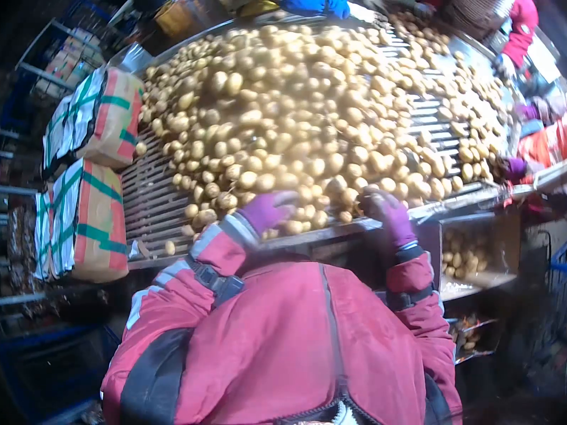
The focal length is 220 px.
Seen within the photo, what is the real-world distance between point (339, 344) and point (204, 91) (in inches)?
29.41

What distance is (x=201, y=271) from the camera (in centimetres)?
35.2

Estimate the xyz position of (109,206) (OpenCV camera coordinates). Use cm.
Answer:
(-62.0, -2.5, 59.4)

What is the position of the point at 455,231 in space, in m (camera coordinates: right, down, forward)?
(0.653, 0.072, 0.641)

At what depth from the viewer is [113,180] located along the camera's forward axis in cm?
63.6

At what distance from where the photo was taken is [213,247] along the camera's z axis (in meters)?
0.355

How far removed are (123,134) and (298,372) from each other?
88.8cm

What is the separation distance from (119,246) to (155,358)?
2.173 feet

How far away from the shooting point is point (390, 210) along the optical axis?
380 mm

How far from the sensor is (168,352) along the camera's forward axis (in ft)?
0.544

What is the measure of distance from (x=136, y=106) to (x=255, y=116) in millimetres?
586

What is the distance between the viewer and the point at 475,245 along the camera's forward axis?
1.950 feet

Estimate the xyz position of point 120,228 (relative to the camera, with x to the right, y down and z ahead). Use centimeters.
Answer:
(-60.1, 5.7, 63.5)

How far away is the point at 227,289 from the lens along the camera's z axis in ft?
1.180

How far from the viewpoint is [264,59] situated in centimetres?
46.9

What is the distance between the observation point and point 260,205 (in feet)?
1.374
